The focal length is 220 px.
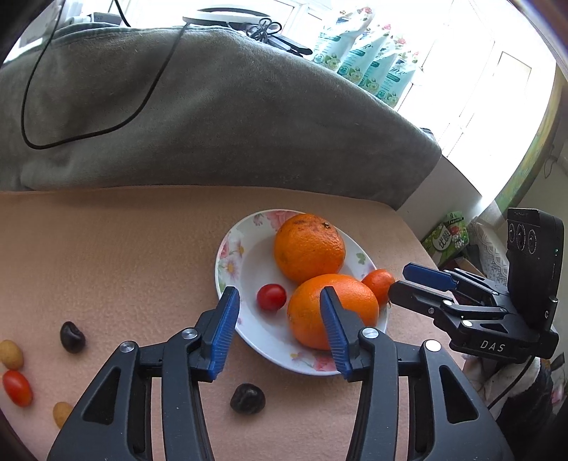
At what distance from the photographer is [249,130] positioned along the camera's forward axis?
208 millimetres

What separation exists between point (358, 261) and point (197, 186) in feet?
0.710

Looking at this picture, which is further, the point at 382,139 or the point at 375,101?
the point at 382,139

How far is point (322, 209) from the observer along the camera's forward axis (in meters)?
0.324

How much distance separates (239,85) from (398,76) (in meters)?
0.459

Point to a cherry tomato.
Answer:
(272, 297)

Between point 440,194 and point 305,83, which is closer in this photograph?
point 305,83

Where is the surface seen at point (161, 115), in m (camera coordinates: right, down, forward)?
(-0.112, -0.114, 0.161)

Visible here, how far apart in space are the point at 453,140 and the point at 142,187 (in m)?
2.200

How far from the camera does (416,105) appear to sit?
109.6 cm

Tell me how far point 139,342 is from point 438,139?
2.185 meters

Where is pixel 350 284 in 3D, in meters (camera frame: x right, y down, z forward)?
(0.054, 0.038, 0.159)

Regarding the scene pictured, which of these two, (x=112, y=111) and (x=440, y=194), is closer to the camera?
(x=112, y=111)

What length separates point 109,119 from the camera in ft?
0.461

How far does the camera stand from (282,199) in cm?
29.9

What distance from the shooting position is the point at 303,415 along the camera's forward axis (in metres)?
0.130

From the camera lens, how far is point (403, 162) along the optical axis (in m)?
0.342

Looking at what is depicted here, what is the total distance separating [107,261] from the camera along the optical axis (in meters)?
0.156
